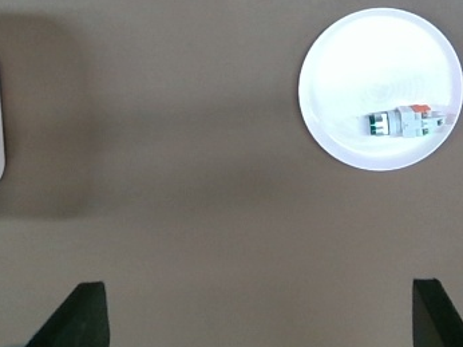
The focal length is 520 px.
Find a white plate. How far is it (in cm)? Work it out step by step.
Pixel: (382, 59)
Edge pixels: (299, 89), (462, 89)
Size in pixels = 462 - 299 = 163 px
Actual size ≈ 18.6 cm
Distance = focal length · actual size / size in pixels = 520 · 18.6 / 163 = 59.3 cm
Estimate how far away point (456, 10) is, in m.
0.584
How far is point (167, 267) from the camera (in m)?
0.650
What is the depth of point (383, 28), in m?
0.587
